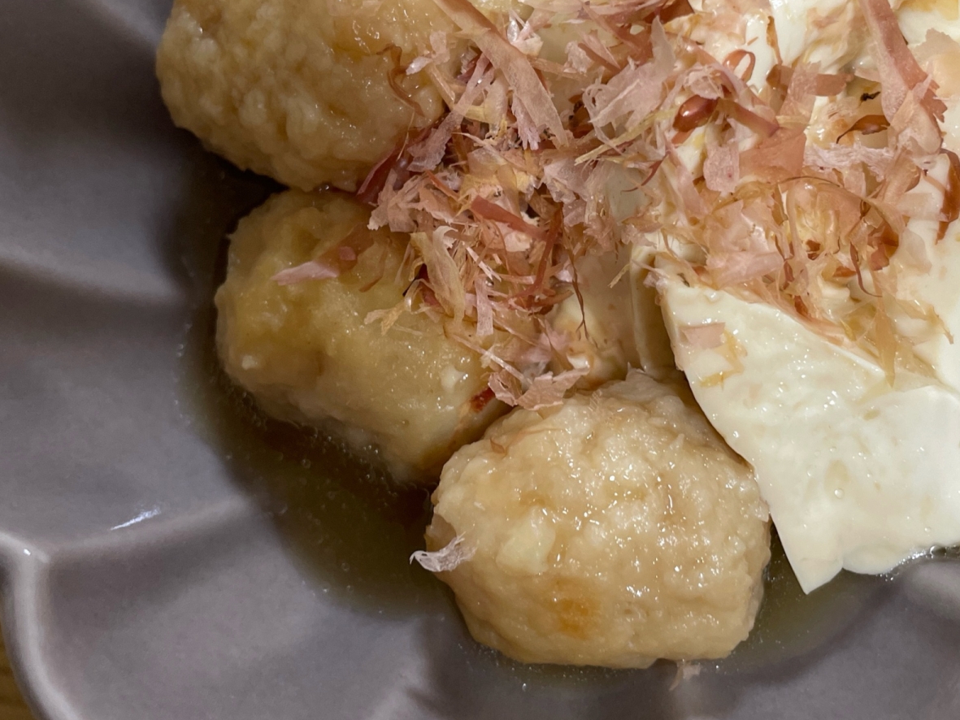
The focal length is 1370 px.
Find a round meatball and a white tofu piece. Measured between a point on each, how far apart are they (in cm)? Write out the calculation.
Round meatball: at (605, 531), depth ≈ 14.6 cm
White tofu piece: at (837, 439), depth ≈ 15.6 cm
Gap across the image ≈ 2.8 cm
Depth gap = 15.6 − 14.6 = 1.0 cm
Total distance = √(gap across the image² + depth gap²) = √(2.8² + 1.0²) = 3.0 cm
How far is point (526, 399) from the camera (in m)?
0.157
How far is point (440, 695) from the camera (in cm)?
15.4
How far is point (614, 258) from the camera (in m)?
0.162
